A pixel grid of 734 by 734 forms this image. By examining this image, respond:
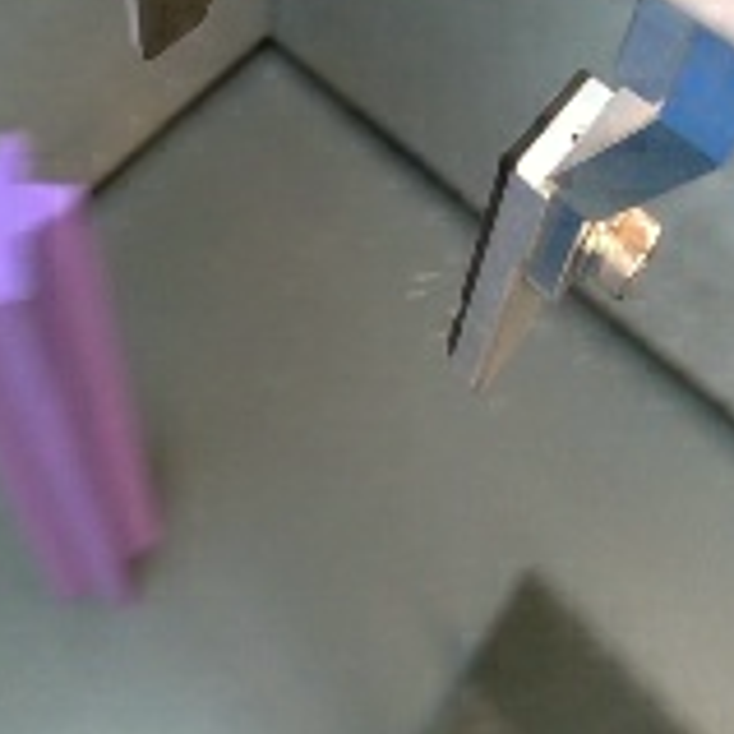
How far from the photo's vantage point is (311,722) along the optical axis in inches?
10.57

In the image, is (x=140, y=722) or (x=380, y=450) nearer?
(x=140, y=722)

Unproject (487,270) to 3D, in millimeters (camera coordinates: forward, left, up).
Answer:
(122, -19, 12)

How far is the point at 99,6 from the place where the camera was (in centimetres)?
35.2

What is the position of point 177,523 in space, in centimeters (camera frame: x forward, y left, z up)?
(29.4, 7.8, -4.9)

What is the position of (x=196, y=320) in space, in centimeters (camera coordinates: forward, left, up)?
(33.7, 8.1, 1.6)

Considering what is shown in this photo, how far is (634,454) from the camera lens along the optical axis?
331 millimetres

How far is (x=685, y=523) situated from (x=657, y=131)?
25.3 centimetres

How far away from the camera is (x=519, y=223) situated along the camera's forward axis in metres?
0.112

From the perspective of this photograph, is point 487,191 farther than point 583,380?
Yes

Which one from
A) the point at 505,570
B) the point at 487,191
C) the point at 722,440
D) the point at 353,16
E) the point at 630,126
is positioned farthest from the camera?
the point at 353,16

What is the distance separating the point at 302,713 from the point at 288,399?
3.98 inches

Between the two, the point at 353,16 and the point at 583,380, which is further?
the point at 353,16

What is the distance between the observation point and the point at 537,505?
31.5cm

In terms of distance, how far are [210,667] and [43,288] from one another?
0.467 feet

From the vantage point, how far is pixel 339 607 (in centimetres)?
28.7

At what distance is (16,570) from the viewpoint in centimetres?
27.7

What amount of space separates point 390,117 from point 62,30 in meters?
0.175

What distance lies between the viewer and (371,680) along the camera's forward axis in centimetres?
27.7

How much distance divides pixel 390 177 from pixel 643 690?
0.219 metres

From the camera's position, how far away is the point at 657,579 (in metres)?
0.308

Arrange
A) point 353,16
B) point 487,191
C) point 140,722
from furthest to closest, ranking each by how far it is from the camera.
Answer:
point 353,16 → point 487,191 → point 140,722
